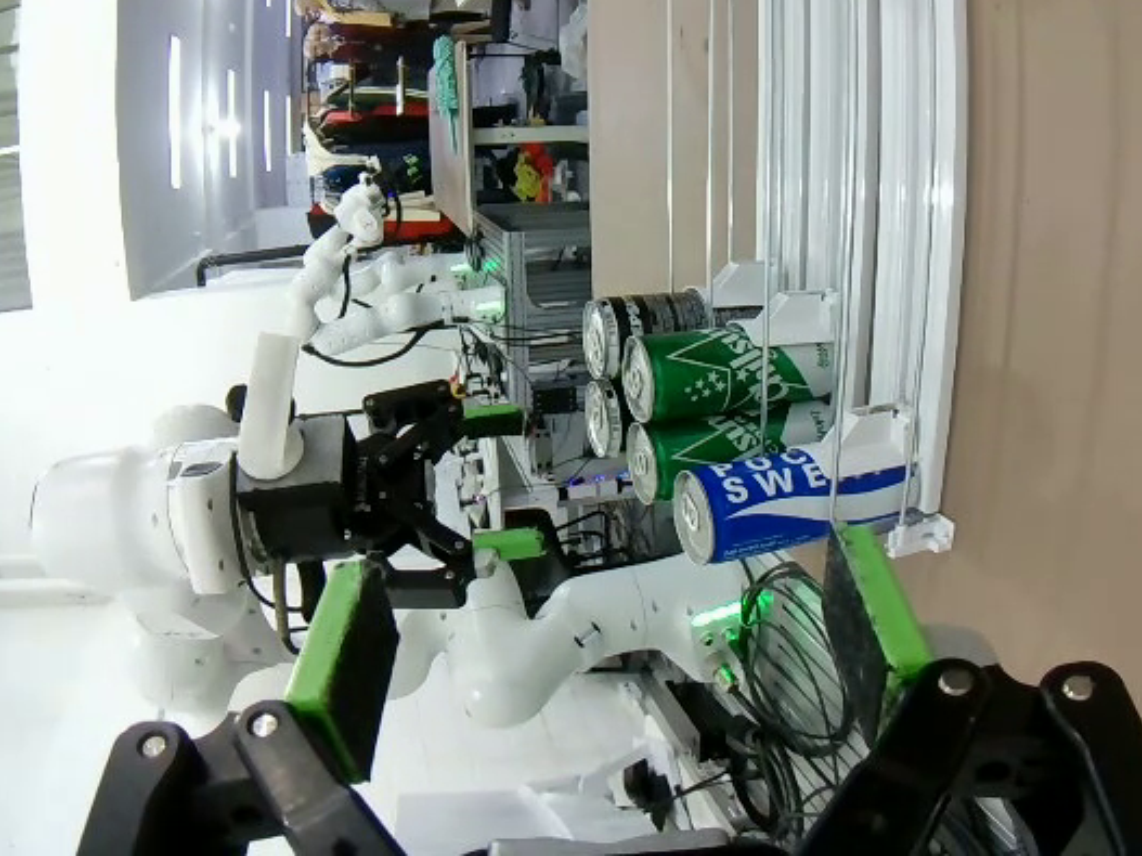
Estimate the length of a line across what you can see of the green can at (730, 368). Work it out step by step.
Actual size: about 13.8 cm
Edge pixels: (622, 382), (830, 356)
Size in pixels = sqrt((830 - 622)^2 + (382 - 356)^2) = 210 px
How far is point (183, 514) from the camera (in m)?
0.362
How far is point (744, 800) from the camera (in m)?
1.029
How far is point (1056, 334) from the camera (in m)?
0.333
